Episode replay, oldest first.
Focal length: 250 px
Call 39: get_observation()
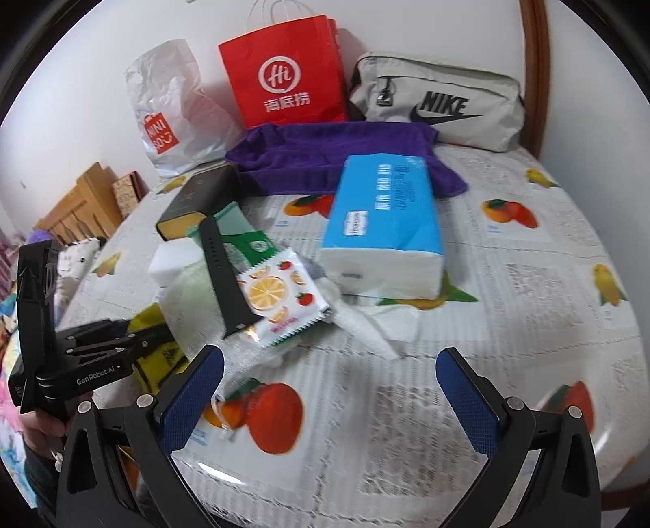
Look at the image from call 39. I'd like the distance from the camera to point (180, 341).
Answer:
around 16.1cm
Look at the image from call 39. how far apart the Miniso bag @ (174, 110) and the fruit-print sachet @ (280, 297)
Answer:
around 48.1cm
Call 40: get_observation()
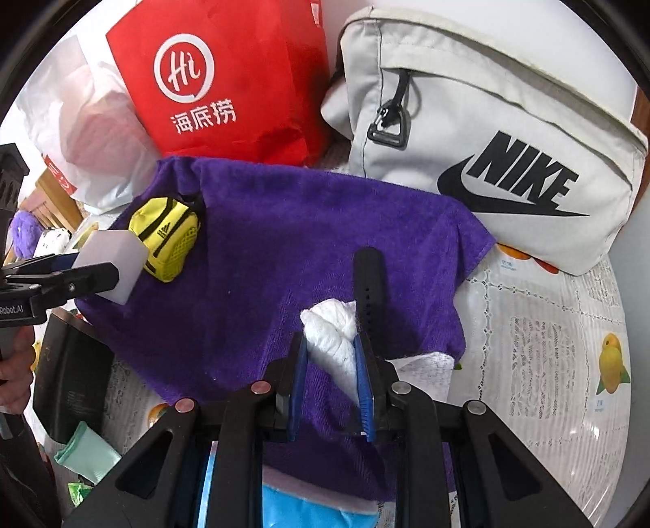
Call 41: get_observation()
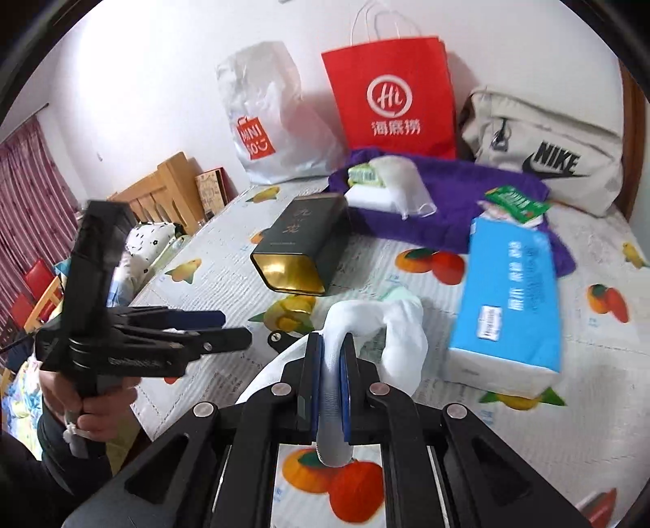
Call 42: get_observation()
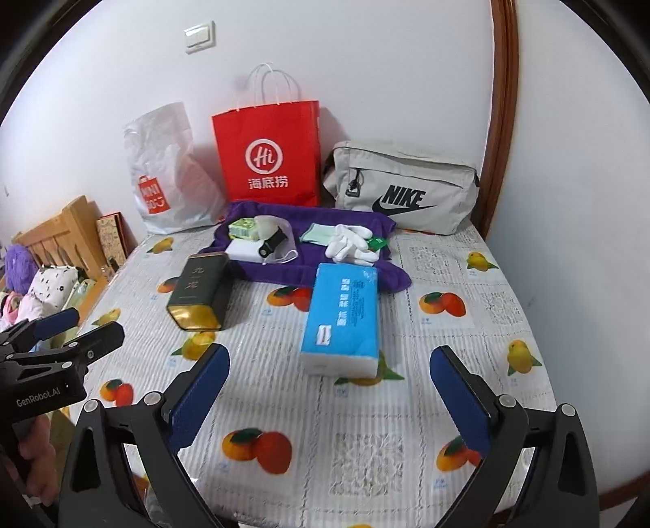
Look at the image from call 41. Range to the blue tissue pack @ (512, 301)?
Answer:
around 14.5cm
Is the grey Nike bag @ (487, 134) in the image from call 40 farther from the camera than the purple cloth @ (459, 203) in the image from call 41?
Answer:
no
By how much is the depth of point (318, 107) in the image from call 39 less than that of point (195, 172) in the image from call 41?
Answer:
44.0cm
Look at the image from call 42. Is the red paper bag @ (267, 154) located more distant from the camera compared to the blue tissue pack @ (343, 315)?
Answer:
yes
